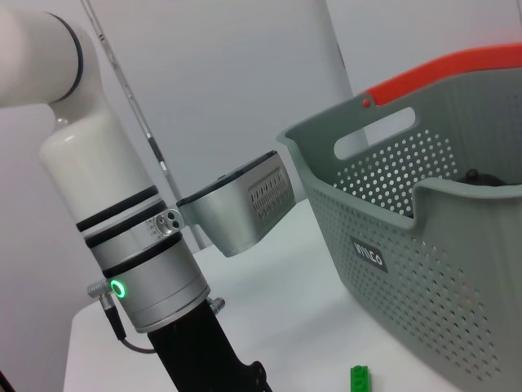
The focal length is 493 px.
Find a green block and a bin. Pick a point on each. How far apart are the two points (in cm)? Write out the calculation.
Green block: pixel (359, 380), depth ≈ 43.0 cm
Bin: pixel (424, 237), depth ≈ 32.1 cm
Gap in the image plane ≈ 13.4 cm
Depth gap = 43.0 - 32.1 = 10.9 cm
Distance = √(gap in the image plane² + depth gap²) = √(13.4² + 10.9²) = 17.3 cm
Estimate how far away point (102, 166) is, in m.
0.34
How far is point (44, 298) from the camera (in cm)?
81.6
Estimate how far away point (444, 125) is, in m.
0.60
